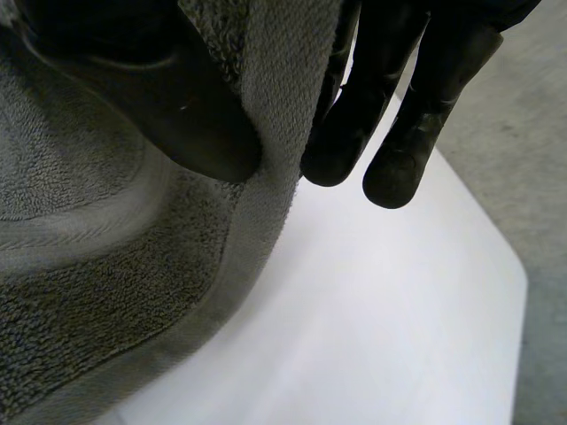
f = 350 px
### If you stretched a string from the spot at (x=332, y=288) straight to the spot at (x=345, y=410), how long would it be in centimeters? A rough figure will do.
around 9 cm

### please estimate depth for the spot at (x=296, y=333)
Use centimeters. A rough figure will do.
around 26 cm

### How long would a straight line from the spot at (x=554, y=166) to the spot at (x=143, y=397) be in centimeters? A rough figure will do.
around 65 cm

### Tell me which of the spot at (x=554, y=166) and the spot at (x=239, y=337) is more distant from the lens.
the spot at (x=554, y=166)

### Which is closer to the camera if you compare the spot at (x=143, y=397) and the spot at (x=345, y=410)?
the spot at (x=143, y=397)

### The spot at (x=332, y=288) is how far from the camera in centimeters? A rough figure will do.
around 31 cm

